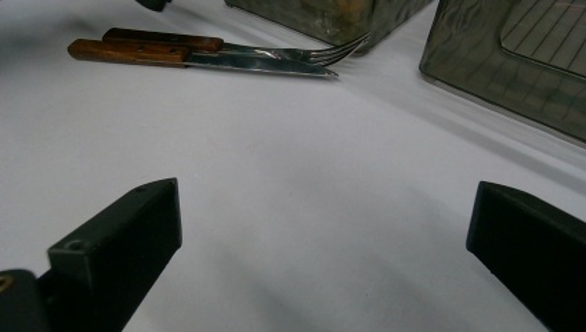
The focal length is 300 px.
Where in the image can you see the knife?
(228, 62)

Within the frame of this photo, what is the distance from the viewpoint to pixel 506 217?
2.84 inches

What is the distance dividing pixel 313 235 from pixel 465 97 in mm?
124

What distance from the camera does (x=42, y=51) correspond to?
0.243 metres

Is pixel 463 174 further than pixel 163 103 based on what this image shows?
No

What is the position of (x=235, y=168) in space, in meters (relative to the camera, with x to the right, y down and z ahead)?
(-0.029, 0.001, 0.155)

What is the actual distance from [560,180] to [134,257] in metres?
0.174

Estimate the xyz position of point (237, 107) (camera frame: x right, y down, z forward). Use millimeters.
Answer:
(-34, -36, 184)

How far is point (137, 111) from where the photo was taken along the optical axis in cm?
18.8

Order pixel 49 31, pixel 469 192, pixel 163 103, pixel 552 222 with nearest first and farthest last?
1. pixel 552 222
2. pixel 469 192
3. pixel 163 103
4. pixel 49 31

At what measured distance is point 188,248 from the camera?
0.131 metres

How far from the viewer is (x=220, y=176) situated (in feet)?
0.501

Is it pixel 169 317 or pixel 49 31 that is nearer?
pixel 169 317

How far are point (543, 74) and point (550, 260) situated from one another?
0.124 metres

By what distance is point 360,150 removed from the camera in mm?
157

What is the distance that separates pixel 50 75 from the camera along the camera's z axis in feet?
0.724

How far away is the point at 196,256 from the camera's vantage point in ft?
0.420

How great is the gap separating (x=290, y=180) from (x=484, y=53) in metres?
0.120
